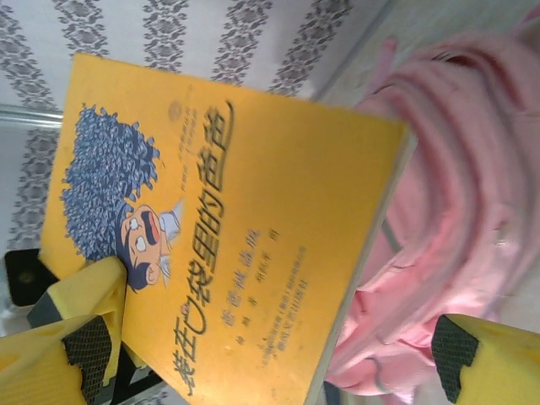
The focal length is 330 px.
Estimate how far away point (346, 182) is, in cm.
9.9
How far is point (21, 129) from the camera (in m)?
0.777
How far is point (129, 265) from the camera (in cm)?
17.3
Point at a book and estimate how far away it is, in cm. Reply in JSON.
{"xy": [239, 200], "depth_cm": 12.6}
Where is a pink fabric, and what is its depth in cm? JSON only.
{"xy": [464, 214], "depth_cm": 26.9}
